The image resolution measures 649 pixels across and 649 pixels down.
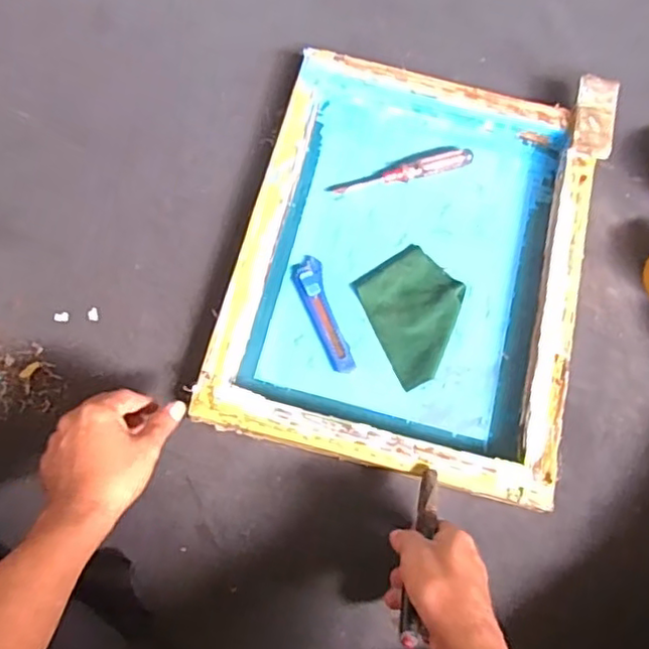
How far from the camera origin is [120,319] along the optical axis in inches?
26.83

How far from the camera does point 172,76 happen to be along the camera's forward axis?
779 mm

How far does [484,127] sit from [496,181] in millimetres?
66

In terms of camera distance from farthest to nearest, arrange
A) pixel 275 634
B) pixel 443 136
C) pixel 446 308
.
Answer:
1. pixel 443 136
2. pixel 446 308
3. pixel 275 634

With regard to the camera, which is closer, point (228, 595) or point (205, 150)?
point (228, 595)

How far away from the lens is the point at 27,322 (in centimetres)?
66.5

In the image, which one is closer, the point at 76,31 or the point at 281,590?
the point at 281,590

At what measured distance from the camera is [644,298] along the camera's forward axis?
0.709 metres

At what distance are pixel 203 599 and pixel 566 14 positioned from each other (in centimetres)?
81.6

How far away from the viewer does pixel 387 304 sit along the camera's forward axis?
0.693 m

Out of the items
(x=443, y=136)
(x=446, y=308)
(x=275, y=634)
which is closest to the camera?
(x=275, y=634)

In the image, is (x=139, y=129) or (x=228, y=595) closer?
(x=228, y=595)

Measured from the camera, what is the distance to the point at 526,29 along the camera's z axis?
0.829 metres

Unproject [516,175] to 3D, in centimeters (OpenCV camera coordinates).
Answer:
(22.3, -17.3, 74.9)

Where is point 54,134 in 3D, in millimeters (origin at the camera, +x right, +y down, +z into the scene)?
(-312, -220, 745)

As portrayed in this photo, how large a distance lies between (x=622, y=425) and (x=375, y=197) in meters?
0.359

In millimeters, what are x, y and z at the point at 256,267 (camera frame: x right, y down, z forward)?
(-71, -60, 675)

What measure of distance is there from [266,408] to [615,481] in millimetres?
355

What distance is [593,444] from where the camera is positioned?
65.8 cm

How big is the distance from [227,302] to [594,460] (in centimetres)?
40.6

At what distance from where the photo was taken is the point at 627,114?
2.598 ft

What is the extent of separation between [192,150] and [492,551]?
0.541m

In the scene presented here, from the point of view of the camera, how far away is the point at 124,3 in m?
0.805
